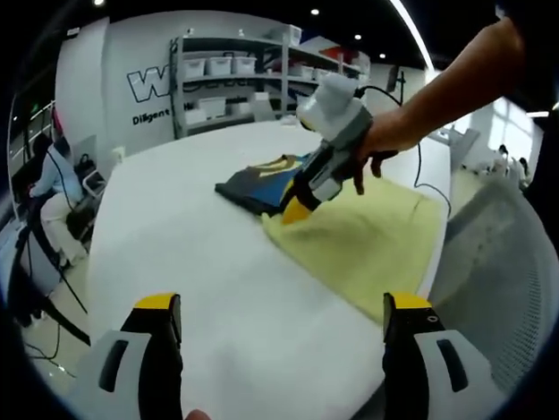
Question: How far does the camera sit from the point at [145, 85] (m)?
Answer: 1.581 m

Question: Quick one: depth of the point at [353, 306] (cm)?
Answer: 17.3 cm

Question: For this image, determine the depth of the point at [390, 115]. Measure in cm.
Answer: 18.1 cm

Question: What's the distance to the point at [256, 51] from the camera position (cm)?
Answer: 229.6 cm

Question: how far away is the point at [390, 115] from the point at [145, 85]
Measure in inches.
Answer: 108.9 in

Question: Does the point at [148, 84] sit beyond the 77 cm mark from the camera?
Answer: Yep

